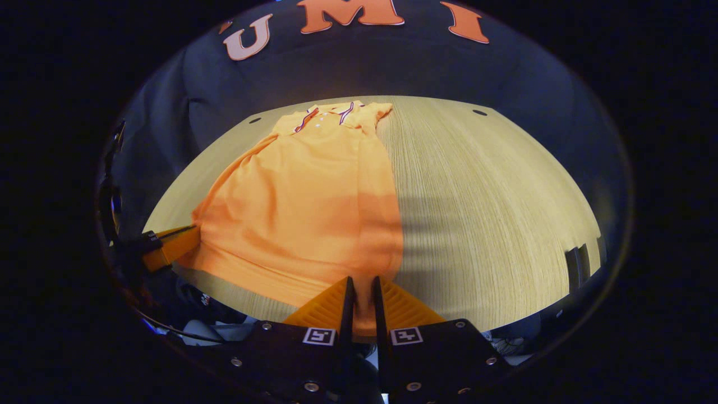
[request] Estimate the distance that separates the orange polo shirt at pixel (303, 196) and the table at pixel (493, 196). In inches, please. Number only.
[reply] 9.8
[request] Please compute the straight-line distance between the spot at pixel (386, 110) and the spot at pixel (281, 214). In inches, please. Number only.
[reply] 14.5
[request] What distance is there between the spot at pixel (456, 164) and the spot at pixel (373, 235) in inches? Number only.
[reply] 7.2
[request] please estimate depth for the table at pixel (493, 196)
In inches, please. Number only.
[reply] 7.5
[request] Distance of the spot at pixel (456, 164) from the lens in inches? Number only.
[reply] 9.4
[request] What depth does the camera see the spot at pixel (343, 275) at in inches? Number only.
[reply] 5.8
